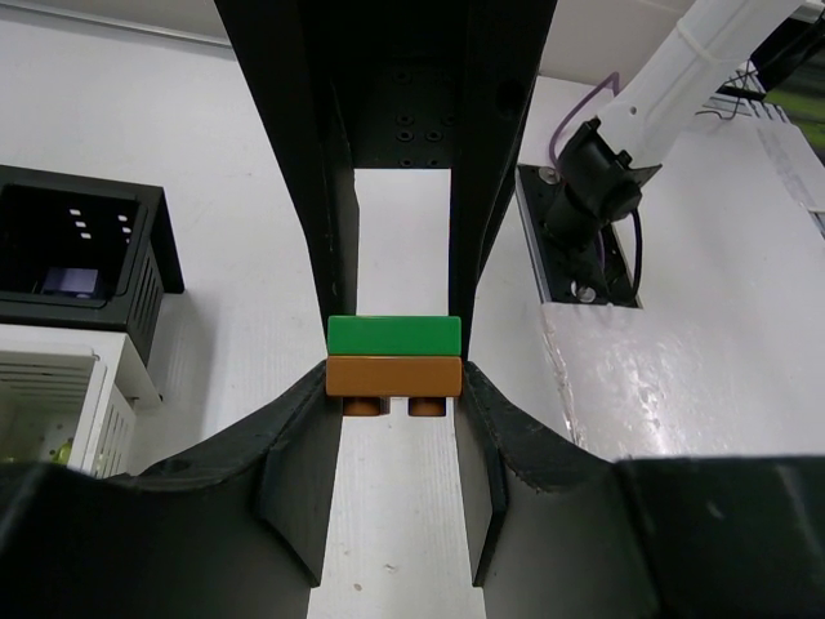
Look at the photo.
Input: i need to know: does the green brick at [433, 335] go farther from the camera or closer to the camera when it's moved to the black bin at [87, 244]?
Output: farther
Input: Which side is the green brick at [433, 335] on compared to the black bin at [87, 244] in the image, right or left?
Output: right
